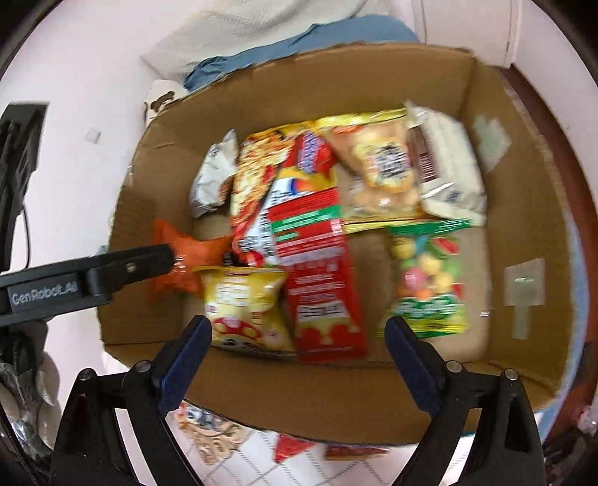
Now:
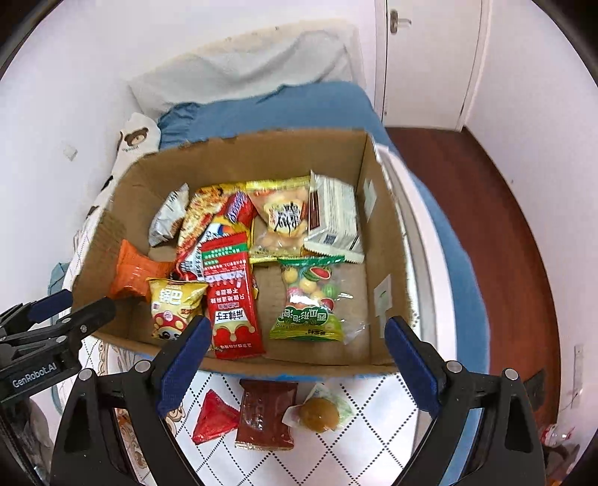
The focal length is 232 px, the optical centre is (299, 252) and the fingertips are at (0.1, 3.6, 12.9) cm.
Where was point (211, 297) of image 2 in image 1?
[291, 287]
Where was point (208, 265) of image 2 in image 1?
[282, 241]
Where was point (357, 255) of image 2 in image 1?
[481, 217]
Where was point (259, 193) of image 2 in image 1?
[340, 130]
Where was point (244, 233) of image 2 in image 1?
[333, 190]
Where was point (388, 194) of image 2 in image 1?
[530, 136]
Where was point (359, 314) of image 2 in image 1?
[479, 298]
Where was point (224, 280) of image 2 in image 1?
[309, 261]
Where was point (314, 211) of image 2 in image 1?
[425, 155]
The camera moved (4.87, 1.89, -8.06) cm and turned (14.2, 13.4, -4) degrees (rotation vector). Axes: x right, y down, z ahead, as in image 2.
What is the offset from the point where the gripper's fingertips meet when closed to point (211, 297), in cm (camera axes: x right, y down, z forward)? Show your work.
Match in image 1: (291, 287)
Lens distortion: small
With the camera's turn undone = (291, 287) rotated by (-14.2, -13.4, 4) degrees = (227, 350)
Shift in y = 350 − 297 = 53 px
Pixels from centre = 350 − 252 = 98 px
Depth = (focal length × move down − pixels from centre × move ahead) ÷ shift = (232 × 1.89 − 98 × (-8.06)) ÷ 53 = (438.48 − (-789.88)) ÷ 53 = 1228.36 ÷ 53 = 23.2 cm
Right of the camera ≈ -9.4 cm
Down from the camera ≈ 4.8 cm
From the fingertips = (right, down, depth) − fingertips = (-9.4, 4.8, 23.2) − (0.1, 3.6, 12.9) = (-9.5, 1.2, 10.3) cm
Between the fingers? no
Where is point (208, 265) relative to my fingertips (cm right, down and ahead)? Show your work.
Match in image 1: (282, 241)
Lens distortion: small
With the camera's turn undone = (282, 241) rotated by (-14.2, -13.4, 4) degrees = (223, 297)
Shift in y = 297 − 265 = 32 px
Pixels from centre = 297 − 252 = 45 px
Depth = (focal length × move down − pixels from centre × move ahead) ÷ shift = (232 × 1.89 − 45 × (-8.06)) ÷ 32 = (438.48 − (-362.7)) ÷ 32 = 801.18 ÷ 32 = 25.0 cm
Right of the camera ≈ -10.4 cm
Down from the camera ≈ 1.5 cm
From the fingertips = (right, down, depth) − fingertips = (-10.4, 1.5, 25.0) − (0.1, 3.6, 12.9) = (-10.5, -2.1, 12.1) cm
Between the fingers? no
